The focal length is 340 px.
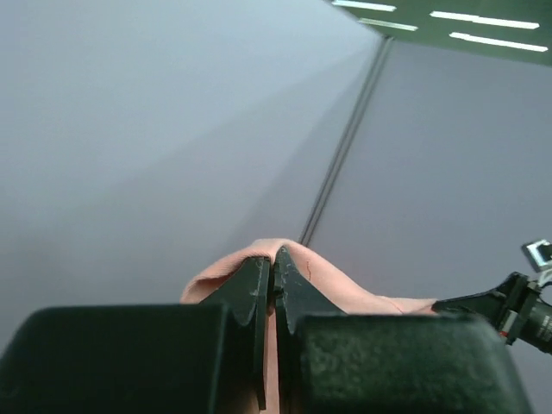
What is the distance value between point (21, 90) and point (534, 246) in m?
0.790

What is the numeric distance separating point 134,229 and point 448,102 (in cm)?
87.9

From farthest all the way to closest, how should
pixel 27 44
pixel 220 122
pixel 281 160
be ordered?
pixel 281 160, pixel 220 122, pixel 27 44

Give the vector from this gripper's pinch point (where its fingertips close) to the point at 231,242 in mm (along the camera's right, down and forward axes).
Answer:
(-133, 77, 842)

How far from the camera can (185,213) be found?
0.833m

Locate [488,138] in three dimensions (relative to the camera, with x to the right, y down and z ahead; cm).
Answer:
(53.9, -18.3, 84.9)

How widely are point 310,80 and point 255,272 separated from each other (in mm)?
864

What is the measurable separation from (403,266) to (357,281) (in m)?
0.162

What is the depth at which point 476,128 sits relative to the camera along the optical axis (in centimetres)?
86.7

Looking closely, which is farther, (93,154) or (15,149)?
(93,154)

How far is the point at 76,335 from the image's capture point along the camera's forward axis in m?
0.032

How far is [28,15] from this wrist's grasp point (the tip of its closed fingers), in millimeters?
582

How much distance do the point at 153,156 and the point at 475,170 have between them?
0.790 m

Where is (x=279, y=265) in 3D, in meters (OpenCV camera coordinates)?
(0.001, 0.019, 0.117)

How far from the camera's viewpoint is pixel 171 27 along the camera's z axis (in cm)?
61.4

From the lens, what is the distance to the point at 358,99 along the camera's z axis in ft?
3.457

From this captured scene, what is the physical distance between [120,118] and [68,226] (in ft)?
0.792

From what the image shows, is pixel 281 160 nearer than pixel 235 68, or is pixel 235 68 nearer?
pixel 235 68

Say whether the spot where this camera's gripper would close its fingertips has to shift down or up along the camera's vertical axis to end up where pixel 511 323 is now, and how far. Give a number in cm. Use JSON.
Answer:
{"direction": "down", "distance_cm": 12.8}

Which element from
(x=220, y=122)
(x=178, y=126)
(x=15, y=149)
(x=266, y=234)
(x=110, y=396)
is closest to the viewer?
(x=110, y=396)

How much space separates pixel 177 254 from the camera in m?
0.881

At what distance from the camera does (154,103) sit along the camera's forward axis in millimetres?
657

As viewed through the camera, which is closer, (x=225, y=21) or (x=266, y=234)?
(x=225, y=21)

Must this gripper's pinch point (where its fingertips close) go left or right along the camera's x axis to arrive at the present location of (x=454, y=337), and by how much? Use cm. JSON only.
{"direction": "right", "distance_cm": 1.9}

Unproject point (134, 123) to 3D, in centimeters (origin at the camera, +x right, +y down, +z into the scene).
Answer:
(-27.7, -16.8, 65.1)

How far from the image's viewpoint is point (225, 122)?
78.4cm

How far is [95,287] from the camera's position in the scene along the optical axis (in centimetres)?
77.7
